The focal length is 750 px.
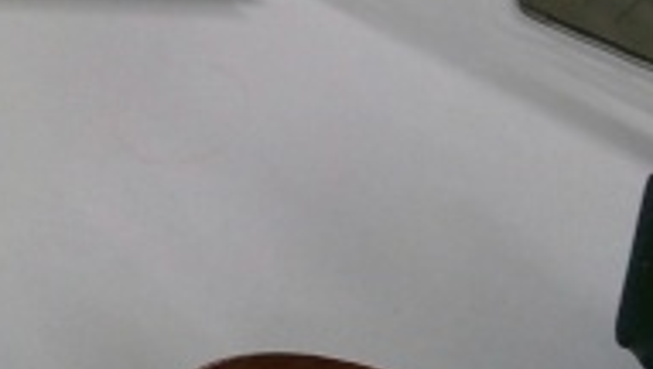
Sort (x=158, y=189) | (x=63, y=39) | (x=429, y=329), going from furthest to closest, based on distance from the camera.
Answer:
1. (x=63, y=39)
2. (x=158, y=189)
3. (x=429, y=329)

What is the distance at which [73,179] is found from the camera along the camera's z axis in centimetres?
19.1

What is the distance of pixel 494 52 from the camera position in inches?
8.49

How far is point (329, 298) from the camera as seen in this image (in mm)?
169

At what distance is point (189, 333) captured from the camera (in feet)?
0.538

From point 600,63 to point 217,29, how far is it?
10.7cm

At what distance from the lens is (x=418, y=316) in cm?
16.6

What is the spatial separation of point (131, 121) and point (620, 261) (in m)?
0.124

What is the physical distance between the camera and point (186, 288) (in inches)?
6.73

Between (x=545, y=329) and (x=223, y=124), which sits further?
(x=223, y=124)

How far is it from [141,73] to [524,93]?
0.106 meters

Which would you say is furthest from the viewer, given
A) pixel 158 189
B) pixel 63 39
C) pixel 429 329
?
pixel 63 39

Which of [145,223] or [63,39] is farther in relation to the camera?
[63,39]

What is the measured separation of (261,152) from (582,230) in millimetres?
77

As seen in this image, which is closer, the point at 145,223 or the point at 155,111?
the point at 145,223

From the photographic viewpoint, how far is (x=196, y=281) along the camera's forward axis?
0.172m

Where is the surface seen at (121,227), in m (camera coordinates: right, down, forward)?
(-0.051, 0.011, 0.182)

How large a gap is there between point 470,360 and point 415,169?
5.0 centimetres

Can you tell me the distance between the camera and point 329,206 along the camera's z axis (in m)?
0.184

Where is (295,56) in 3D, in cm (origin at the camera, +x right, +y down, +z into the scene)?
(-1.0, -3.7, 21.7)

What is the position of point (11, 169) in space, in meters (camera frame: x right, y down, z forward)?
(-0.087, -0.004, 0.194)

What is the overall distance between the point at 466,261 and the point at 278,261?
4.2 centimetres

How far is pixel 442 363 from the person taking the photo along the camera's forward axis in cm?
16.0
